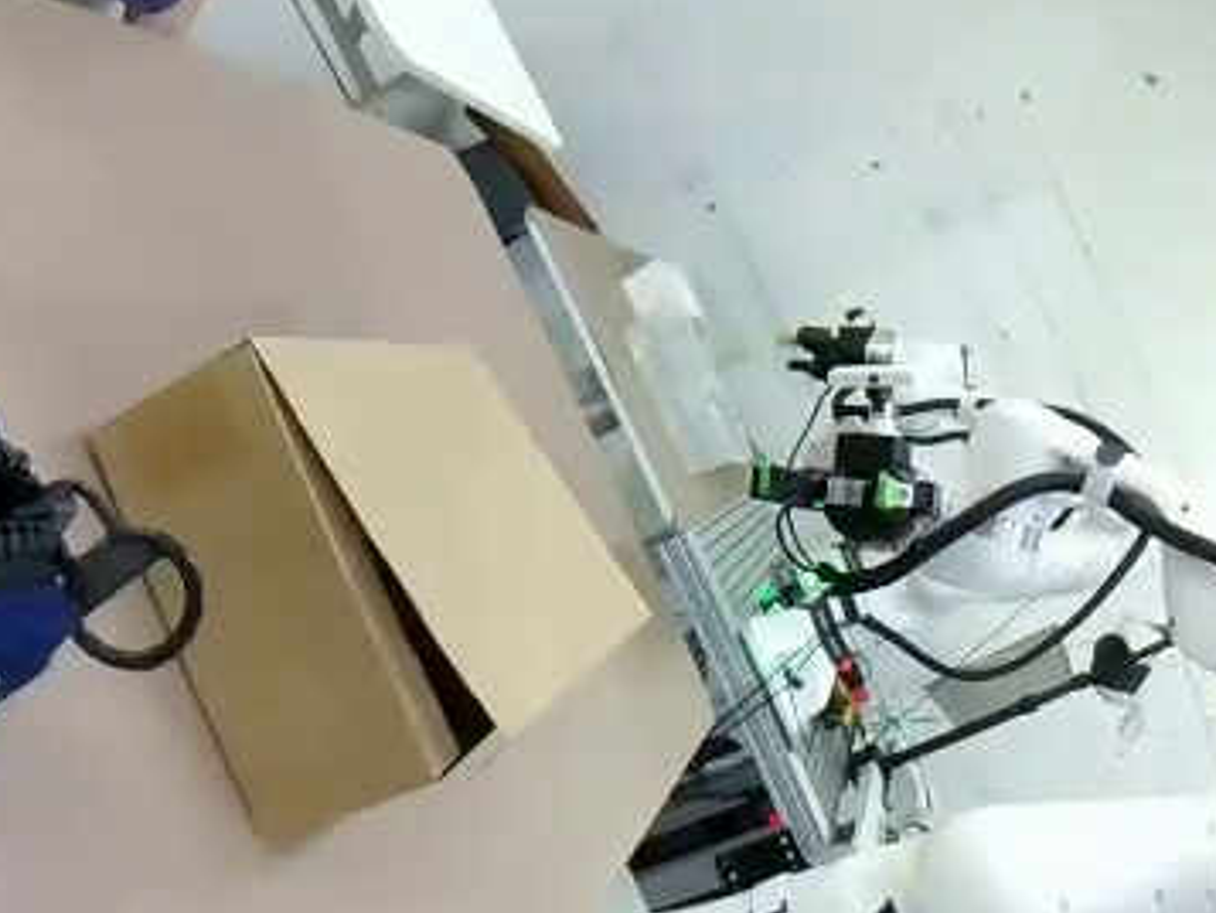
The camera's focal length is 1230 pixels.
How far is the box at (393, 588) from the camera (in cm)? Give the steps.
Actual size ≈ 18.0 cm
Edges: (282, 342), (471, 762)
Size in the image = √((471 - 282)² + (762 - 342)²) = 461 px
Distance = focal length × actual size / size in the image = 1230 × 18.0 / 461 = 48.0 cm
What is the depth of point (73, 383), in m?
0.500
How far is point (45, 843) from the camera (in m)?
0.390
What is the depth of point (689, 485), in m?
2.132
